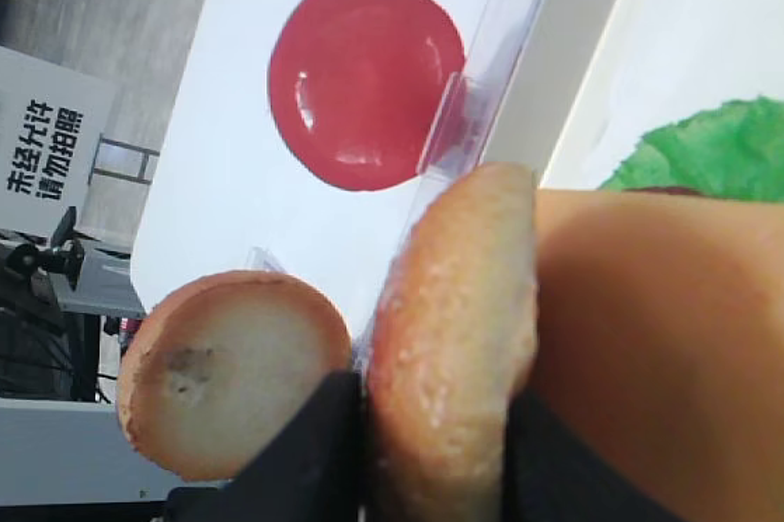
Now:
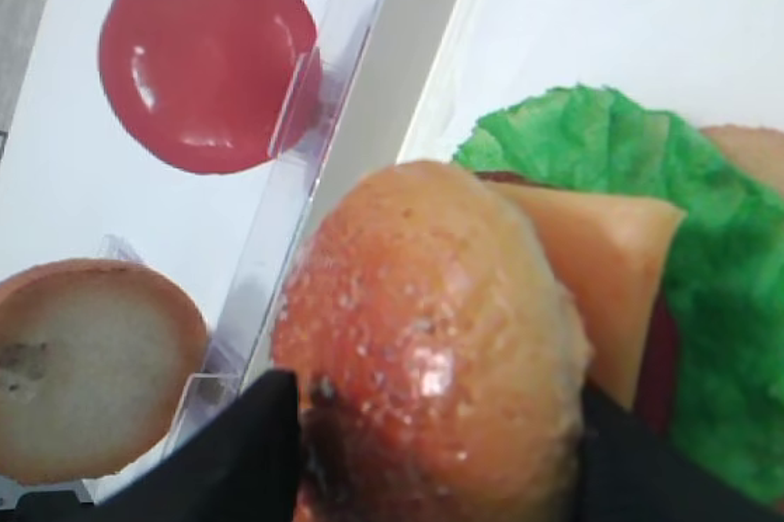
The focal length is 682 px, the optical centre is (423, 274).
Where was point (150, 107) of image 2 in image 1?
[310, 127]
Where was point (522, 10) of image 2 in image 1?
[683, 22]
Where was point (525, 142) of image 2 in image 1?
[695, 158]
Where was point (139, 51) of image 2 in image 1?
[302, 76]
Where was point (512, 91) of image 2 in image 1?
[672, 105]
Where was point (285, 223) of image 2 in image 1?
hidden
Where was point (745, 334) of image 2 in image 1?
out of view
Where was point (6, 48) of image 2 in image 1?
[146, 72]
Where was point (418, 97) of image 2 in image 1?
[567, 113]
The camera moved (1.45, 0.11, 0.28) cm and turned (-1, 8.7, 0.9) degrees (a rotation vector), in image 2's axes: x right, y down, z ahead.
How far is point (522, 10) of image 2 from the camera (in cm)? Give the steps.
Same point in image 1: (683, 22)
Lens distortion: small
Corrected for the turn = (683, 22) rotated by (1, -8.7, -0.9) degrees = (567, 17)
Disparity in x = 567 - 522 = 45 px
Pixels from centre = 567 - 423 = 144 px
Depth = (focal length * move right - pixels from centre * move ahead) / disparity = (682 * 1.45 - 144 * 0.28) / 45 = (988.9 - 40.32) / 45 = 948.58 / 45 = 21.1 cm
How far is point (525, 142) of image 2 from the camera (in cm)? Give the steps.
Same point in image 1: (695, 158)
Lens distortion: small
Corrected for the turn = (695, 158) rotated by (1, -8.7, -0.9) degrees = (580, 148)
Disparity in x = 580 - 525 = 55 px
Pixels from centre = 580 - 423 = 157 px
Depth = (focal length * move right - pixels from centre * move ahead) / disparity = (682 * 1.45 - 157 * 0.28) / 55 = (988.9 - 43.96) / 55 = 944.94 / 55 = 17.2 cm
